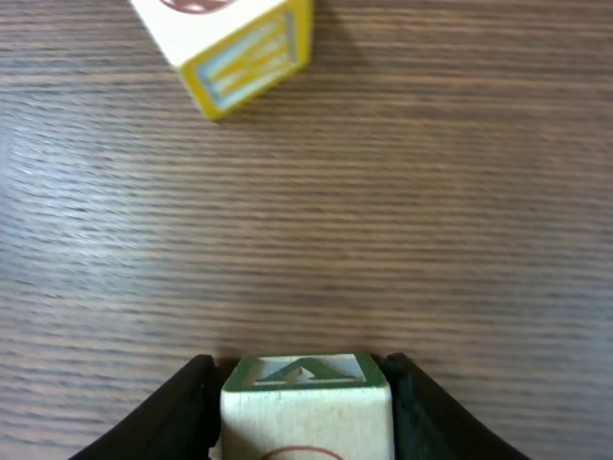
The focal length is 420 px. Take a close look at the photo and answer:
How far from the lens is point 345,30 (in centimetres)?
10.6

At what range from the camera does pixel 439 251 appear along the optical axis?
10.2cm

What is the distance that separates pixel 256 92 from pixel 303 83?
12 mm

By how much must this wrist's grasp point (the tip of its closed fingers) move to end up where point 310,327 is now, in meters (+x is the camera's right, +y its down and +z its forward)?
(0.003, -0.010, 0.005)

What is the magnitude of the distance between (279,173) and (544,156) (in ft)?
0.218

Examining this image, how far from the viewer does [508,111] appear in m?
0.104

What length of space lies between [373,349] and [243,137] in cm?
6.1

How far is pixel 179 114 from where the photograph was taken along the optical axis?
105 millimetres

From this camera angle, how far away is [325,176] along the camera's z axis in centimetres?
10.3

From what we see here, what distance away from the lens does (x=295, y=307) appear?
0.101 meters

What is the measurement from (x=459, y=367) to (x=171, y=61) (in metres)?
0.092

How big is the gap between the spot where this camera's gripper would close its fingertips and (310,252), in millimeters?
29

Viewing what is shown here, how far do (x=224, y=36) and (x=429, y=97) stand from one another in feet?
0.180

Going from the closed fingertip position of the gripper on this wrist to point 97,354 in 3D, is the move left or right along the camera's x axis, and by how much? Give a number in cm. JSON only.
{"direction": "left", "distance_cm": 4.9}

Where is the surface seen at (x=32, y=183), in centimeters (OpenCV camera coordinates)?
(-7.0, -1.2, 10.4)

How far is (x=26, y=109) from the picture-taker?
106mm

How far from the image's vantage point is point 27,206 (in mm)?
103

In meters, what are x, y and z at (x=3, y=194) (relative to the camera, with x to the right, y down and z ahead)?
(-0.077, -0.009, 0.104)

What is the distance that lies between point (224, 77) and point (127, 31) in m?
0.040

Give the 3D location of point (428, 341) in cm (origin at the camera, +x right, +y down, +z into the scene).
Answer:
(2.9, 2.7, 10.0)

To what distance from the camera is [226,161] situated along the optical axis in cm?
10.4
